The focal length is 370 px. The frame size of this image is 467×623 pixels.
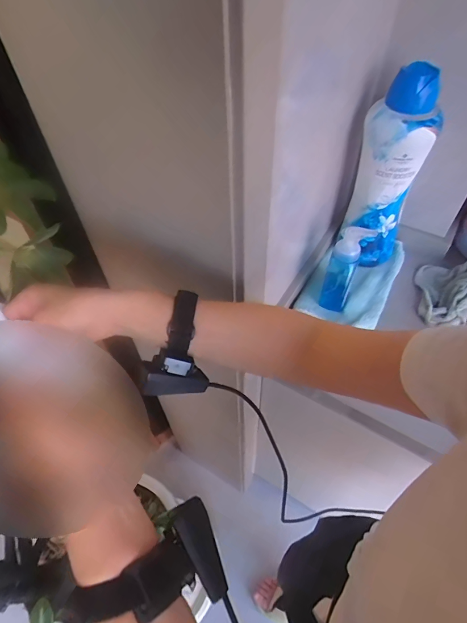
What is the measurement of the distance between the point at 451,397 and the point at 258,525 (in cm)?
117.1

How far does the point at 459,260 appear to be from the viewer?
29.18 inches

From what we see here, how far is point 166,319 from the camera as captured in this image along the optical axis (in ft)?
1.246

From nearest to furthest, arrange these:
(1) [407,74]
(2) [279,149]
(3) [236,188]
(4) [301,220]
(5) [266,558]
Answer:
(3) [236,188], (1) [407,74], (2) [279,149], (4) [301,220], (5) [266,558]

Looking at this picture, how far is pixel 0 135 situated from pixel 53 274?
23.4 cm

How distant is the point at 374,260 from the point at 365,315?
0.126m

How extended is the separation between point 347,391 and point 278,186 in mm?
462

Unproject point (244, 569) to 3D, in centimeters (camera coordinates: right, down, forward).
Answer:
(3.3, 80.9, 117.6)

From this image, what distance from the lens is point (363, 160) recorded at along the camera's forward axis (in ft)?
1.940

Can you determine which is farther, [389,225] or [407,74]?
[389,225]

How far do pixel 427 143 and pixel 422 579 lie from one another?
21.22 inches

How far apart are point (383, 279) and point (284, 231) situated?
211 mm

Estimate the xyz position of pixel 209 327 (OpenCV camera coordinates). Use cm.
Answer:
(-2.5, 1.6, 38.5)

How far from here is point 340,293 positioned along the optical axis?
67.5 cm

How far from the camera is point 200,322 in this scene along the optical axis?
15.11 inches

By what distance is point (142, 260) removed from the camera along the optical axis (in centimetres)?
52.3

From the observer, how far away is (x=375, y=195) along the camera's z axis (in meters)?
0.634

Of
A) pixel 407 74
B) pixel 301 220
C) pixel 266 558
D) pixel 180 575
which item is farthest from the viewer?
pixel 266 558

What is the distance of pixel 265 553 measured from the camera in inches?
47.69

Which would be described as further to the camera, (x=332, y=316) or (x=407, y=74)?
(x=332, y=316)

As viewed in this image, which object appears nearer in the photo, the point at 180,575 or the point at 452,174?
the point at 180,575

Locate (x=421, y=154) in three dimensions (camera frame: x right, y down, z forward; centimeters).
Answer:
(28.1, -23.3, 55.8)

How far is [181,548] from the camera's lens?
291 mm
